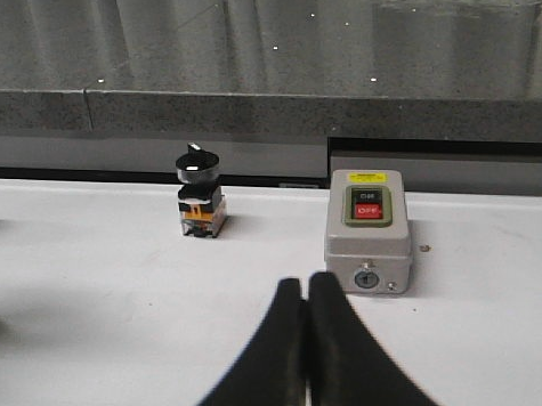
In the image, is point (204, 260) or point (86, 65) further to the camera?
point (86, 65)

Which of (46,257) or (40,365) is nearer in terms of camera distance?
(40,365)

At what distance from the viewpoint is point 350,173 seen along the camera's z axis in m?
0.448

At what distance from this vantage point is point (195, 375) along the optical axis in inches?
13.64

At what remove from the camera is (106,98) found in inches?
20.27

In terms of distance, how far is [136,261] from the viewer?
449 millimetres

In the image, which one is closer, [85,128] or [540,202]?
[540,202]

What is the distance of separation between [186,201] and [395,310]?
0.183 m

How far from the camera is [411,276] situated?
0.413 meters

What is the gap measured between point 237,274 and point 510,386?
0.199 m

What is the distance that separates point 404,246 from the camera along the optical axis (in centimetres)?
37.3

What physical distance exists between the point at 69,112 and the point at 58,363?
250 millimetres

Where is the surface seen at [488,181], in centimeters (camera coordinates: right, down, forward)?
(20.1, -1.9, 51.0)

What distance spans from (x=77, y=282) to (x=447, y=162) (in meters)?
0.328

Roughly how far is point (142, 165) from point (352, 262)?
0.872 feet

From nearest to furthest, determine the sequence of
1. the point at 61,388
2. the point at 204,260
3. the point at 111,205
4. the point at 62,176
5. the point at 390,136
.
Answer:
the point at 61,388 → the point at 204,260 → the point at 390,136 → the point at 111,205 → the point at 62,176

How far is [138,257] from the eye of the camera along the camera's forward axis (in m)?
0.455

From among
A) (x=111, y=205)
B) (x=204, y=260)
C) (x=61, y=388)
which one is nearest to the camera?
(x=61, y=388)

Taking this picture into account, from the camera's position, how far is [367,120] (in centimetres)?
48.4

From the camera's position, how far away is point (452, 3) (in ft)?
2.748

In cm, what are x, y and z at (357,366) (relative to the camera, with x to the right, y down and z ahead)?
(1.2, 2.3, 7.9)

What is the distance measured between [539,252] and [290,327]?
39.6cm

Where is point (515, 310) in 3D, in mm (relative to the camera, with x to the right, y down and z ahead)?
(164, 72, 376)
